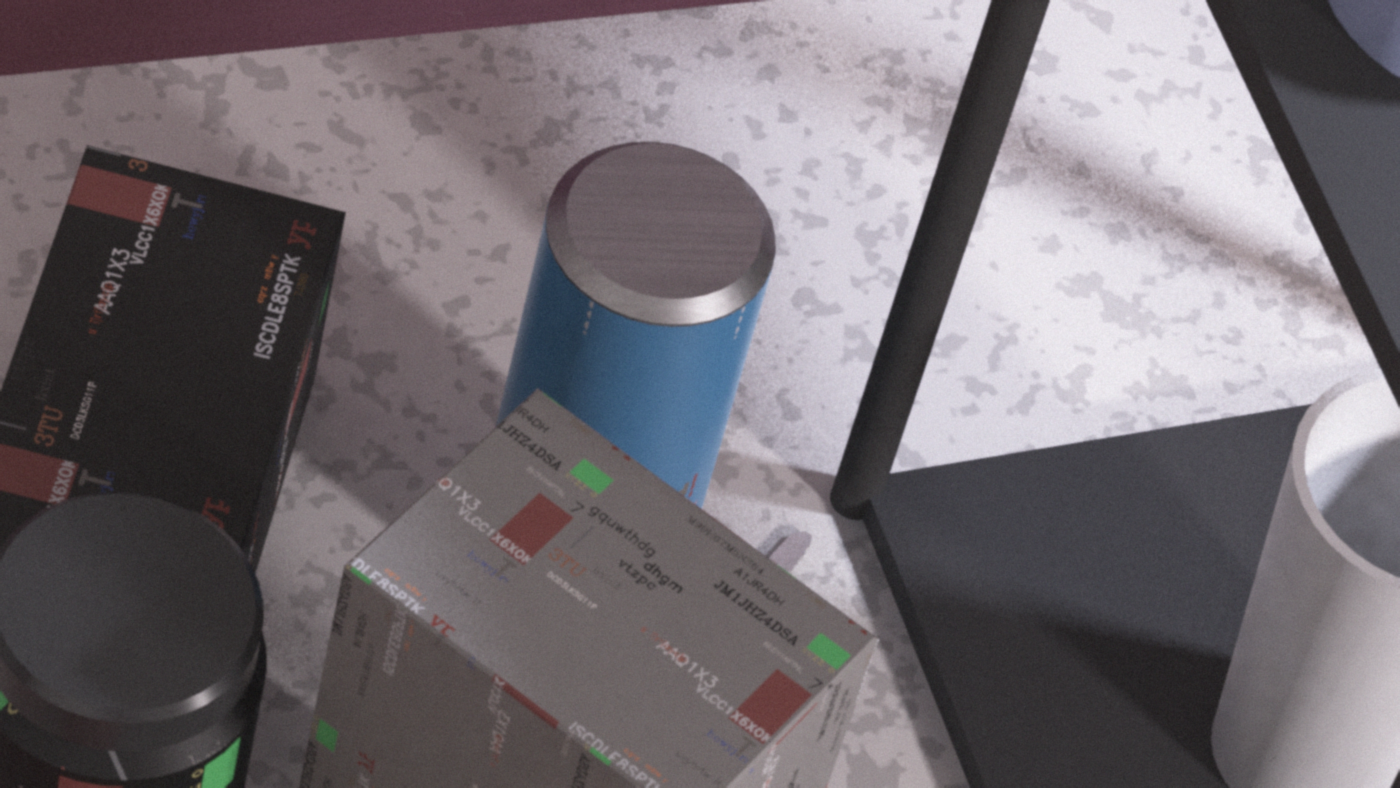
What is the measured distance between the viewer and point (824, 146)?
1389 mm

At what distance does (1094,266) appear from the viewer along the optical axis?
1380mm

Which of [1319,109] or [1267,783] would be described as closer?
[1319,109]

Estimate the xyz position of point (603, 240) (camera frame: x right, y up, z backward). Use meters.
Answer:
(-0.022, 0.035, -1.182)

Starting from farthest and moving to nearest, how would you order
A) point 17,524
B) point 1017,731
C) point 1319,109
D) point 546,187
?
point 546,187 → point 1017,731 → point 17,524 → point 1319,109

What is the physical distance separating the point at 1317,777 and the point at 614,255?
21.8 centimetres

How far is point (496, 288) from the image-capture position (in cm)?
134.1

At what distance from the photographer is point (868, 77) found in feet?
4.613

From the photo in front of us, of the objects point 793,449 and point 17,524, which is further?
point 793,449

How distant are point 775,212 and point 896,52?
6.9cm

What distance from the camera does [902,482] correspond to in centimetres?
131.4

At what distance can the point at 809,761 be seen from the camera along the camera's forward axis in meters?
1.108

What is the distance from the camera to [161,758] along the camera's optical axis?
1.107m

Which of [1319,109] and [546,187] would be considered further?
[546,187]

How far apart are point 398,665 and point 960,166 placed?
0.201 m

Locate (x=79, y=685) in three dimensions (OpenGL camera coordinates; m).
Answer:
(-0.129, -0.061, -1.094)

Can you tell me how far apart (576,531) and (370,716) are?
61 millimetres

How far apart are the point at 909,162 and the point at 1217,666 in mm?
175

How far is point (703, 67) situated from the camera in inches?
55.04

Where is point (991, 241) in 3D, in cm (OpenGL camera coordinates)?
(7.7, 4.0, -137.9)

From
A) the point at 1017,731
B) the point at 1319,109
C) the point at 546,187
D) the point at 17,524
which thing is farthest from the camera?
the point at 546,187

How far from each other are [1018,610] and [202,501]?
0.711 ft

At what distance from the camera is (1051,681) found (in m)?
1.285
